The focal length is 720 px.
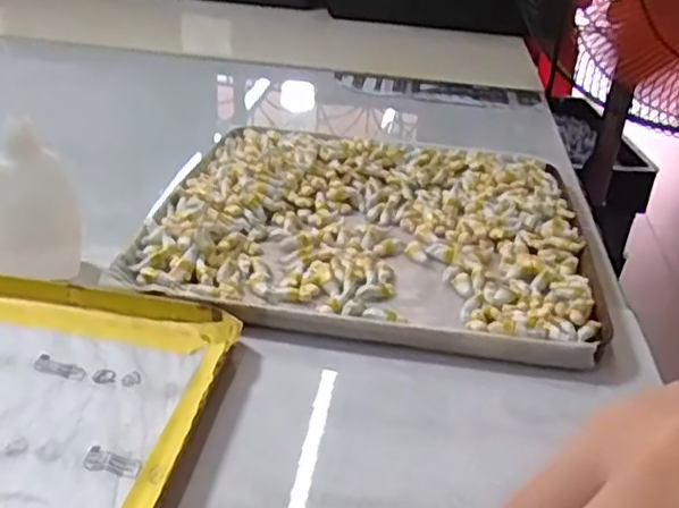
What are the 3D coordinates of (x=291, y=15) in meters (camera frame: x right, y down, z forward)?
(-0.062, -0.309, 0.932)

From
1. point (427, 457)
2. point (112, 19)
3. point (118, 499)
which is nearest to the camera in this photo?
point (118, 499)

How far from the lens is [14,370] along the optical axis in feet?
0.955

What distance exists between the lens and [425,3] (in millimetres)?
869

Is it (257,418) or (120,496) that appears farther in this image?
(257,418)

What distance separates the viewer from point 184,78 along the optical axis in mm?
606

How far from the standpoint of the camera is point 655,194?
7.297ft

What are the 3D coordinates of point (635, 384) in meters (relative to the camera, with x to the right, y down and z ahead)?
(0.131, 0.058, 0.320)

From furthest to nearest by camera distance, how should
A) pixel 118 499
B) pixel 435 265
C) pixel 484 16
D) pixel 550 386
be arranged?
pixel 484 16 > pixel 435 265 > pixel 550 386 > pixel 118 499

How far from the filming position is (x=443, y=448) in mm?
279

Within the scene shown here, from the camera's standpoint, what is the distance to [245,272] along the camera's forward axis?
1.214ft

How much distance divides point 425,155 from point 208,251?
0.187 metres

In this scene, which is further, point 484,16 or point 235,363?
point 484,16

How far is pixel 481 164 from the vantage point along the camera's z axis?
0.486m

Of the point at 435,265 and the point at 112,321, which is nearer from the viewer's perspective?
the point at 112,321

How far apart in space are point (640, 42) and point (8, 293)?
58.2 centimetres

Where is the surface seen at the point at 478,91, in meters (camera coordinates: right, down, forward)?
(0.132, -0.154, 0.682)

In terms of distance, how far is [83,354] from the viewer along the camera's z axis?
30.4cm

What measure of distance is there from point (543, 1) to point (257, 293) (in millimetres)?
484

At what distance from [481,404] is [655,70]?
0.519m

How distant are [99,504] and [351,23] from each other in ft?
2.581

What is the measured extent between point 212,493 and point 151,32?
2.844 ft

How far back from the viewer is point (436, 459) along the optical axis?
0.274 m
